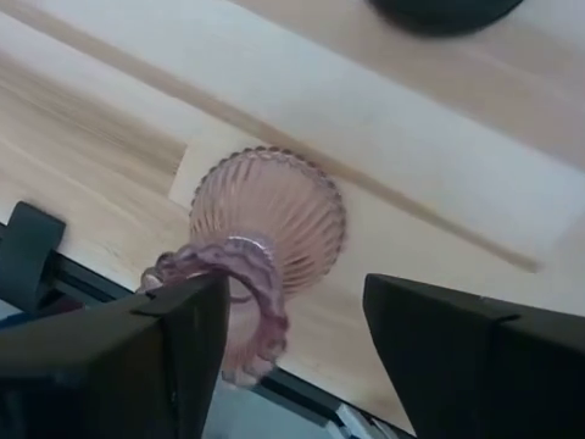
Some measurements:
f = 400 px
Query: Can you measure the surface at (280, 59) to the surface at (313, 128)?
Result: Approx. 1.2 in
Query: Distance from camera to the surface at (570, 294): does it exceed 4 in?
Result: Yes
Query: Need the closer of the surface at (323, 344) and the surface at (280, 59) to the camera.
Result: The surface at (280, 59)
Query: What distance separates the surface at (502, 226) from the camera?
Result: Approx. 6.8 in
